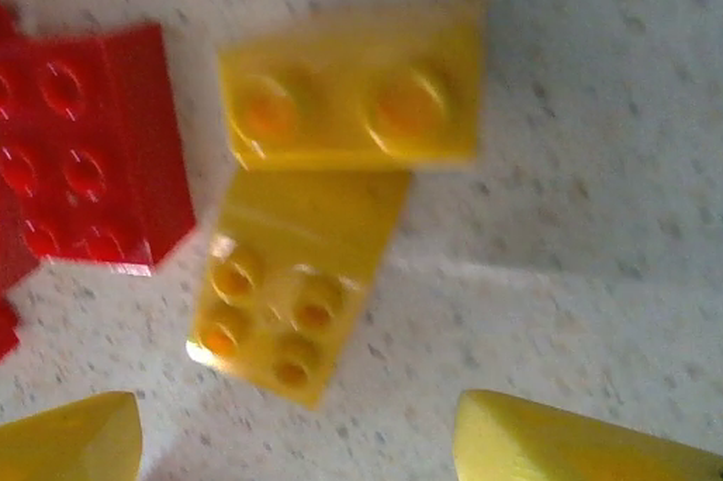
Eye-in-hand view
Seen from the wrist camera, is moving the small yellow lego at pixel (x=300, y=239) toward the red lego at pixel (x=80, y=108) a move to the right or to the left?
left
in this photo, which way does the red lego at pixel (x=80, y=108) have to slide to end up at the bigger yellow lego at pixel (x=359, y=89): right or left?
right
The red lego at pixel (x=80, y=108) is the goal; which way does the bigger yellow lego at pixel (x=359, y=89) move relative to the camera: farther or closer?
farther
Down or up — which way should the gripper shift in the frame to retreat from the small yellow lego at pixel (x=300, y=239)?
down
Would a robot that picked up the bigger yellow lego at pixel (x=359, y=89) and carried it to the small yellow lego at pixel (x=300, y=239) need to move it farther from the camera or closer to the camera?
farther
